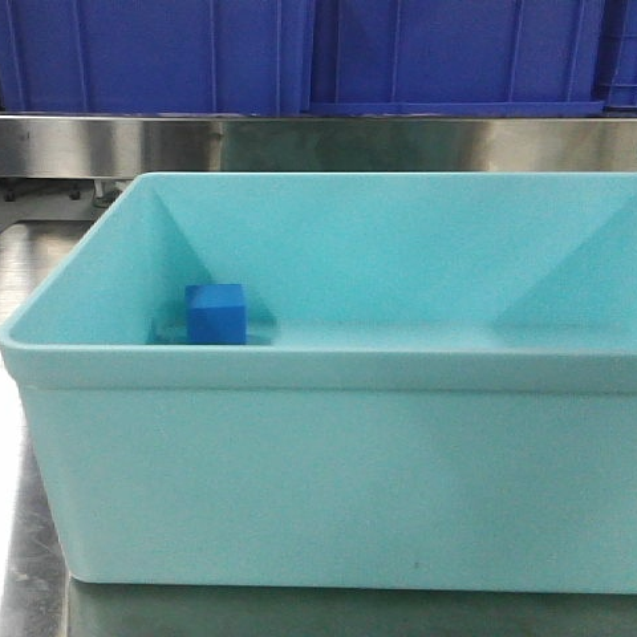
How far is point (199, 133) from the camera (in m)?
0.62
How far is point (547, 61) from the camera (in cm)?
76.4
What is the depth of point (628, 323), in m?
0.41
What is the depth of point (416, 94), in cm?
78.3
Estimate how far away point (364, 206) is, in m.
0.41
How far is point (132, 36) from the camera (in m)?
0.67
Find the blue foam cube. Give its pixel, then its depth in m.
(216, 313), 0.378 m
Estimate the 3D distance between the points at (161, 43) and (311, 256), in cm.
38.0
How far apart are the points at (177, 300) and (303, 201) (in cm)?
10.6
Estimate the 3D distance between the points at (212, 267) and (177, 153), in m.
0.25
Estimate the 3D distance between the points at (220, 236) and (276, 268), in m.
0.04
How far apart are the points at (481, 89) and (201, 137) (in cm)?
36.8
